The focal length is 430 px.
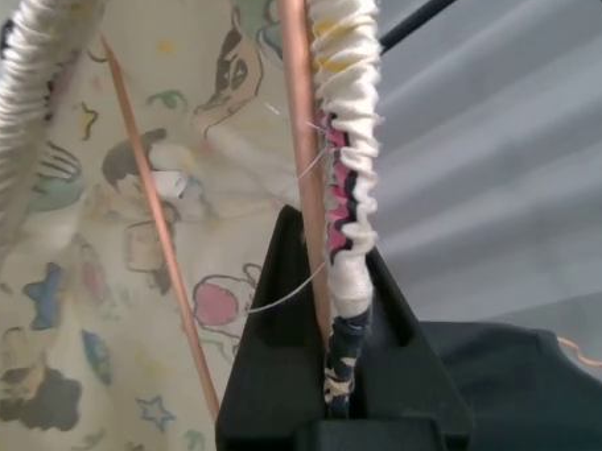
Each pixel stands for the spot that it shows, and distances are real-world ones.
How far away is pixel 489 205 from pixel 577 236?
0.21m

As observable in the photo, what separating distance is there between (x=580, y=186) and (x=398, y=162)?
481mm

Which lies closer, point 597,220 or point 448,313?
point 597,220

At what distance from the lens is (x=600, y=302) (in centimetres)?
93.1

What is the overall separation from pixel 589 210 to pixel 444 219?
1.102 feet

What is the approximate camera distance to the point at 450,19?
115.2 cm

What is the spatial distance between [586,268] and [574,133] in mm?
299

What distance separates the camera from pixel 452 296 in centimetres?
116.5

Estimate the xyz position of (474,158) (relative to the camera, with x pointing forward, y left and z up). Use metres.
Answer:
(1.130, -0.450, 0.175)

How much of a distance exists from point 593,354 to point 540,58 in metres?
0.68

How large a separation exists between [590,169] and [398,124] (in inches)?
20.35

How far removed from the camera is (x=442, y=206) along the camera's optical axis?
1.19m

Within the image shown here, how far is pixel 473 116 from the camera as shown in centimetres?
113.5

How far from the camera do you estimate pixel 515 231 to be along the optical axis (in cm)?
105.3

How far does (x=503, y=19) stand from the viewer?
3.499ft

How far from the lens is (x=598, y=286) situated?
932mm

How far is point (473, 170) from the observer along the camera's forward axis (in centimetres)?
113.3

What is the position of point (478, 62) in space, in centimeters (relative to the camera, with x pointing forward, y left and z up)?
(111.6, -45.7, 42.3)

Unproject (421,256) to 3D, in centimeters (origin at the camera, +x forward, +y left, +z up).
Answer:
(122.4, -33.8, -8.7)
